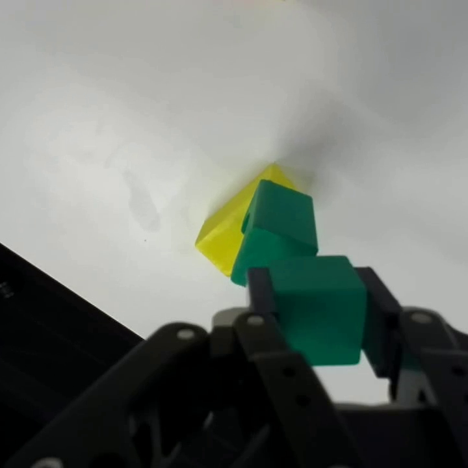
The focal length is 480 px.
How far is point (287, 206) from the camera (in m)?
0.226
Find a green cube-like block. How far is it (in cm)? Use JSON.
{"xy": [319, 288], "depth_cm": 15.0}
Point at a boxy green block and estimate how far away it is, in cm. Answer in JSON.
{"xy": [279, 221], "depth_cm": 20.7}
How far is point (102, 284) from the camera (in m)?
0.324
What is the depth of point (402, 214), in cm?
27.8
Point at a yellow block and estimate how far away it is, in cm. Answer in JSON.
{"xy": [221, 236], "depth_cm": 26.5}
